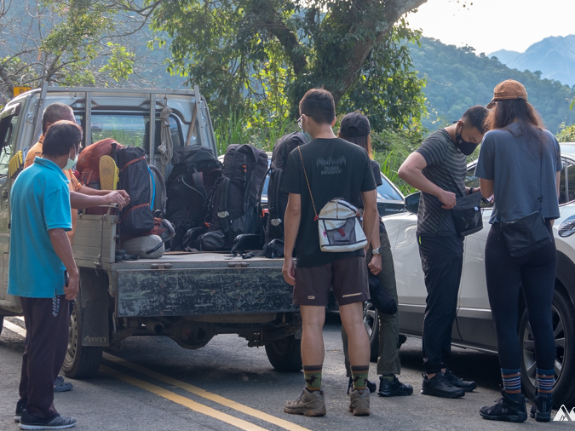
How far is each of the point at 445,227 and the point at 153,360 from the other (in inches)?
109

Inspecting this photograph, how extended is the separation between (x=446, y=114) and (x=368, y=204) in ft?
146

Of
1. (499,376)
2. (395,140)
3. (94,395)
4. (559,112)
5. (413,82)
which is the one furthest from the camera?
(559,112)

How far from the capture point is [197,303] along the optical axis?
5761 mm

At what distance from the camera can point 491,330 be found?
6.00m

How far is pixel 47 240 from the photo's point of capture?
497cm

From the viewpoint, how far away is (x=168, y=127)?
7790 mm

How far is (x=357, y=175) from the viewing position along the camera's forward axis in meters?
5.35

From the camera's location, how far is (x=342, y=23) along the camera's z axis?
18.9m

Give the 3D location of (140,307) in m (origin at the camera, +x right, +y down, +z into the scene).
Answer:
(-0.94, 0.58, 5.60)

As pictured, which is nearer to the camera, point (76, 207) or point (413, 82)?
point (76, 207)

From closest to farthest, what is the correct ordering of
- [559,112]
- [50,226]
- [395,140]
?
[50,226] → [395,140] → [559,112]

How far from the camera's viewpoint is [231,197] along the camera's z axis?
6944 mm

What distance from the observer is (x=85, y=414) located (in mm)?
5293

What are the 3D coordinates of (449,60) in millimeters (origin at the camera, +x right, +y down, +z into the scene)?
(10051, -9613, 55544)

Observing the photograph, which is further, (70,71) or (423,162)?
(70,71)

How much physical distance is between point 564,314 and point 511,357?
1.46ft

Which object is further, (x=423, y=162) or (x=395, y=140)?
(x=395, y=140)

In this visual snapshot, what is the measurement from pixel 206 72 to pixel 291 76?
2089 millimetres

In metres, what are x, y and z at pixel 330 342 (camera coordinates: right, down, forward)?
(0.39, 1.18, 8.22)

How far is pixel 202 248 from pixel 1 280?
1721 millimetres

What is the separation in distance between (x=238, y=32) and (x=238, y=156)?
1395 centimetres

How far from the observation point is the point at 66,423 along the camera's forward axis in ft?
16.3
